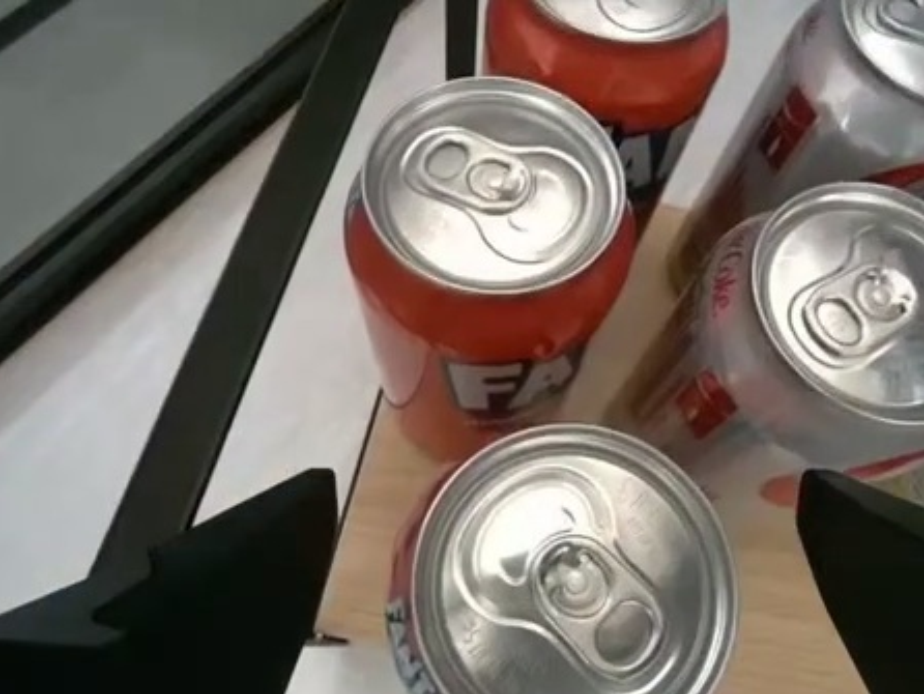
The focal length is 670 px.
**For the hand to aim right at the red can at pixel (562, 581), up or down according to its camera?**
down

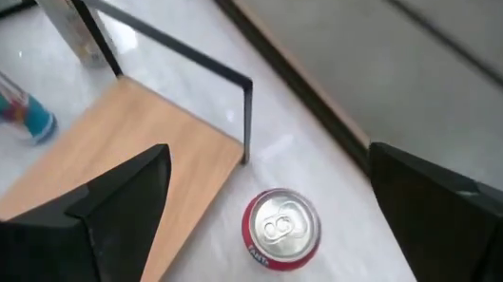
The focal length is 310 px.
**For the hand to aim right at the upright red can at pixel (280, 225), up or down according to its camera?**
down

